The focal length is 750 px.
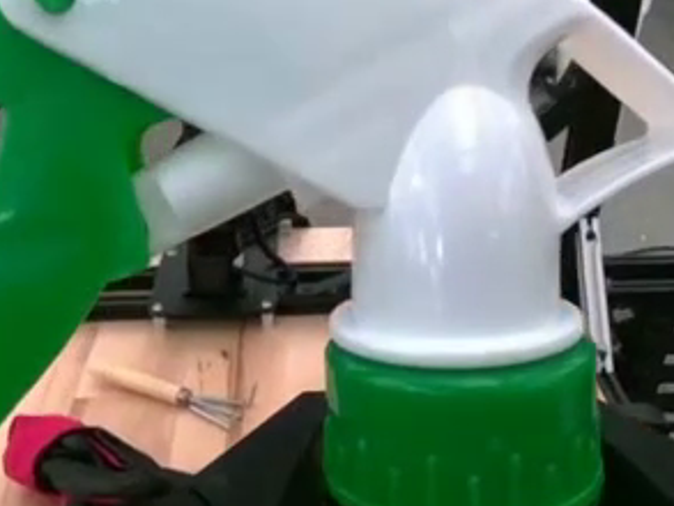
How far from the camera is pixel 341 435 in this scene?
0.077 meters

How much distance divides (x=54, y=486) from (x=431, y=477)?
0.496 metres

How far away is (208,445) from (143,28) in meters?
0.574

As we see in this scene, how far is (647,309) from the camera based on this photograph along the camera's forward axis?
78.2cm

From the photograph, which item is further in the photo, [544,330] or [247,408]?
[247,408]

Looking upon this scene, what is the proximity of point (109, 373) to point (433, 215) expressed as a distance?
658mm

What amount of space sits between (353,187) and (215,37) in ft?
0.060

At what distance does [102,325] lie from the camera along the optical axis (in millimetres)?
752

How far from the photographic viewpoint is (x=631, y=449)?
3.14 inches

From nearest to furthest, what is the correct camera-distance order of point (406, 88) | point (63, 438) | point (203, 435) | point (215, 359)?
point (406, 88) → point (63, 438) → point (203, 435) → point (215, 359)

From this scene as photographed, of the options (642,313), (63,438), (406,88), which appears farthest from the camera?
(642,313)

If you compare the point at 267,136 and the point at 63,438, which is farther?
the point at 63,438

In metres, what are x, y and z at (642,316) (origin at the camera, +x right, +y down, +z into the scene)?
(0.332, 0.069, 0.784)

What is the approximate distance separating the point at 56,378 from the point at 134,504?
0.224 meters

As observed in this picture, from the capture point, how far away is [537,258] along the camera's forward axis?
7.1 cm

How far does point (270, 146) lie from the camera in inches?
2.78

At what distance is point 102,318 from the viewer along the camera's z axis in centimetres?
76.2

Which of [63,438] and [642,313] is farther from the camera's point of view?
[642,313]

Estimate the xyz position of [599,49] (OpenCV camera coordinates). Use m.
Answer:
(0.026, -0.020, 0.075)

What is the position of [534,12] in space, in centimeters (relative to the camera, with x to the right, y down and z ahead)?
(1.8, -2.2, 6.8)

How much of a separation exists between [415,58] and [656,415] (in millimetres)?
676

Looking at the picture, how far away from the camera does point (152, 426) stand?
62.9cm

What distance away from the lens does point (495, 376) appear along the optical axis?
0.231 feet
